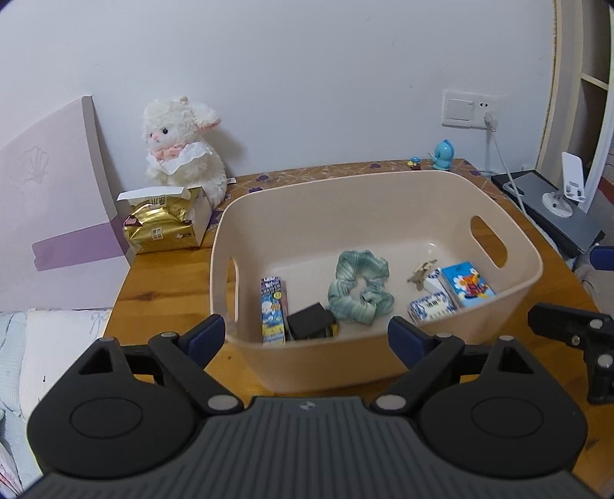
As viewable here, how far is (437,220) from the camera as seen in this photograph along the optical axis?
36.7cm

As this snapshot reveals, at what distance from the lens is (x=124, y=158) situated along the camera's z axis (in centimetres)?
54.2

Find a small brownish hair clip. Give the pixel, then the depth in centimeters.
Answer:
(420,270), 34.9 centimeters

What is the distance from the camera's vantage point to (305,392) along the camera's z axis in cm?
25.2

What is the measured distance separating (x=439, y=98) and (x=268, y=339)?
0.606 metres

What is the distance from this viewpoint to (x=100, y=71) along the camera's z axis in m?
0.396

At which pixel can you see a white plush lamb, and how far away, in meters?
(184,146), 0.456 meters

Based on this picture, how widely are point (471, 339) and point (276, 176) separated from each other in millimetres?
495

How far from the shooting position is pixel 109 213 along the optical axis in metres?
0.528

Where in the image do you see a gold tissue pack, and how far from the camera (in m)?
(161, 222), 0.419 m

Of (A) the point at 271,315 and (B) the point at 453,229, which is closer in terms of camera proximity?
(A) the point at 271,315

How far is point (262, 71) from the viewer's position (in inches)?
18.68

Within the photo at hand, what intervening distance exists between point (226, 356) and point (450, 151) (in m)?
0.575

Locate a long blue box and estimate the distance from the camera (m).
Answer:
[273, 311], 0.304 m

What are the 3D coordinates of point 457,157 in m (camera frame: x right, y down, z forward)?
(0.382, -0.237, 0.634)

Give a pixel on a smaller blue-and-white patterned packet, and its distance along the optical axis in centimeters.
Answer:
(431, 307), 28.9 centimeters

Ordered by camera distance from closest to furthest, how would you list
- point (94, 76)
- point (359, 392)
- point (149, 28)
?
point (359, 392) < point (149, 28) < point (94, 76)

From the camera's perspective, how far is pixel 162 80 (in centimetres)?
45.0

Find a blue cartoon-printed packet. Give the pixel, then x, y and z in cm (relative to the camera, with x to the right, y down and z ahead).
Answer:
[466, 284], at (17.8, 3.8, 28.7)

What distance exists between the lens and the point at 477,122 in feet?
1.866

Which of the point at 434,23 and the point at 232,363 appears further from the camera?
the point at 434,23

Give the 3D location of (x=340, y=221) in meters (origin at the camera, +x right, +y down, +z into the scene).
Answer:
(0.042, -0.036, 0.359)

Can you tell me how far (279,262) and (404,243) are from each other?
17.6 centimetres
